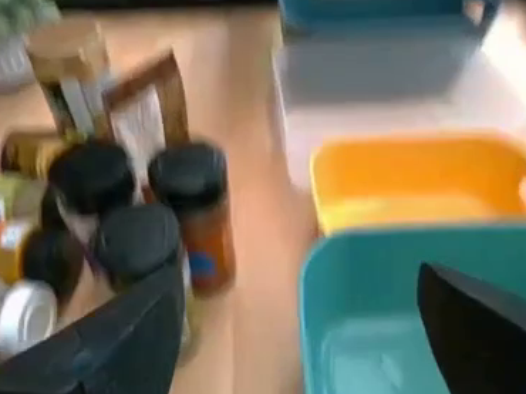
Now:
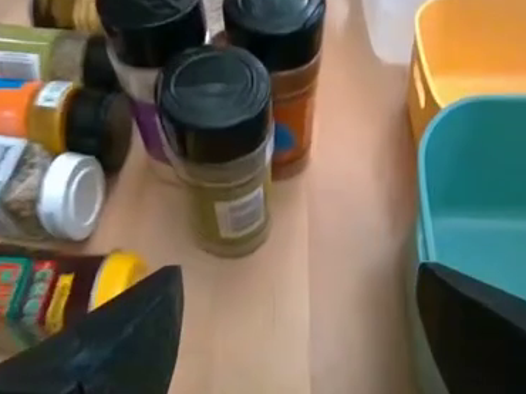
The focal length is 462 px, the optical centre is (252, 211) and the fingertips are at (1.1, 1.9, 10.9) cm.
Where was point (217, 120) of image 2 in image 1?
[136, 264]
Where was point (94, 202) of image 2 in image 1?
[47, 324]
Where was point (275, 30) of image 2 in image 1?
[185, 191]
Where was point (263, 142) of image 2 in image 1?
[176, 275]
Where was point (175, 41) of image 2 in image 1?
[110, 199]
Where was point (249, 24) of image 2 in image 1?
[166, 186]
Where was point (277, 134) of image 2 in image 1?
[193, 263]
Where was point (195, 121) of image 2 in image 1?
[120, 264]
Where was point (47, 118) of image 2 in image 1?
[8, 253]
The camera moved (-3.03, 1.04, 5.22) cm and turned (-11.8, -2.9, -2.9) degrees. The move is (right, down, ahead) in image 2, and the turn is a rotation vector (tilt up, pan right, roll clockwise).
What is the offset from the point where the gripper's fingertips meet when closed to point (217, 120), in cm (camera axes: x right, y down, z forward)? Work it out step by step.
In image 1: (136, 264)
Lens distortion: small
Without the rotation = (136, 264) rotated by (11.8, 2.9, 2.9) degrees = (161, 163)
Disparity in x = 161 − 217 = -56 px
Pixels from centre = 161 − 252 = -91 px
Depth = (focal length × move right − pixels from centre × move ahead) / disparity = (462 × (-3.03) − (-91) × 5.22) / (-56) = (-1399.86 − (-475.02)) / (-56) = -924.84 / (-56) = 16.5 cm
Right of the camera = (x − centre x) × depth / focal length = (217 − 252) × 16.5 / 462 = -1.2 cm
Down from the camera = (y − centre y) × depth / focal length = (120 − 211) × 16.5 / 462 = -3.2 cm
From the fingertips = (right, down, depth) − fingertips = (-1.2, -3.2, 16.5) − (1.1, 1.9, 10.9) = (-2.3, -5.1, 5.6) cm
Between the fingers? no
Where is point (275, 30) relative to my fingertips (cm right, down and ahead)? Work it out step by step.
In image 1: (185, 191)
Lens distortion: small
Without the rotation = (185, 191) rotated by (11.8, 2.9, 2.9) degrees = (211, 91)
Disparity in x = 211 − 275 = -64 px
Pixels from centre = 211 − 252 = -41 px
Depth = (focal length × move right − pixels from centre × move ahead) / disparity = (462 × (-3.03) − (-41) × 5.22) / (-64) = (-1399.86 − (-214.02)) / (-64) = -1185.84 / (-64) = 18.5 cm
Right of the camera = (x − centre x) × depth / focal length = (275 − 252) × 18.5 / 462 = 0.9 cm
Down from the camera = (y − centre y) × depth / focal length = (30 − 211) × 18.5 / 462 = -7.2 cm
From the fingertips = (right, down, depth) − fingertips = (0.9, -7.2, 18.5) − (1.1, 1.9, 10.9) = (-0.2, -9.1, 7.6) cm
Between the fingers? no
